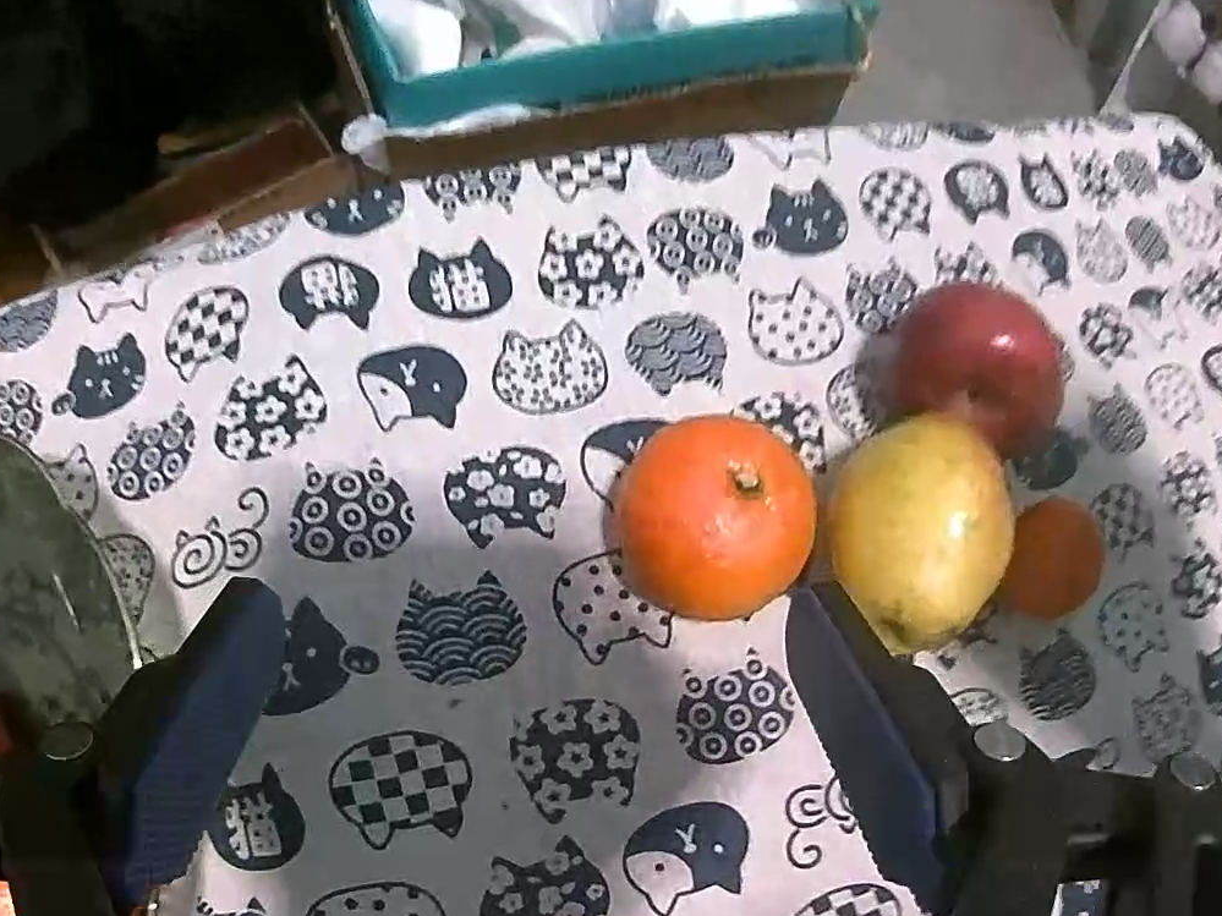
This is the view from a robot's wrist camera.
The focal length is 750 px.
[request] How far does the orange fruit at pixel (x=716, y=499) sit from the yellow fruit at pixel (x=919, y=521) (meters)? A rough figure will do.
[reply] 0.06 meters
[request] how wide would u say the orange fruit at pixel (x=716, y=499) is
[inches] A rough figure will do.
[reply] 2 inches
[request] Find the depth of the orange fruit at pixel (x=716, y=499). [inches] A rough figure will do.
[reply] 8 inches
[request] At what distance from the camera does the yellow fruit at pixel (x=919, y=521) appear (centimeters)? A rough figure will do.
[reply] 19 centimeters
